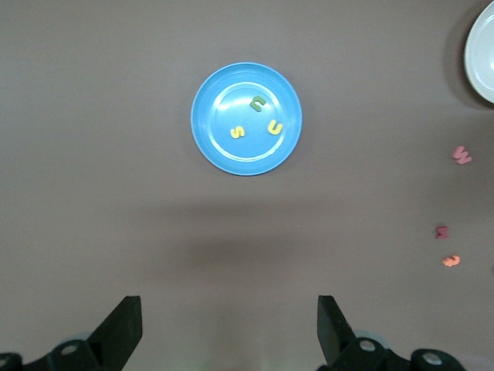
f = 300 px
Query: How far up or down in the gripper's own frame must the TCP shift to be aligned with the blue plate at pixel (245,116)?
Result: Up 16.1 centimetres
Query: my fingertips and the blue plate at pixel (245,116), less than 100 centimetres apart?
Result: Yes
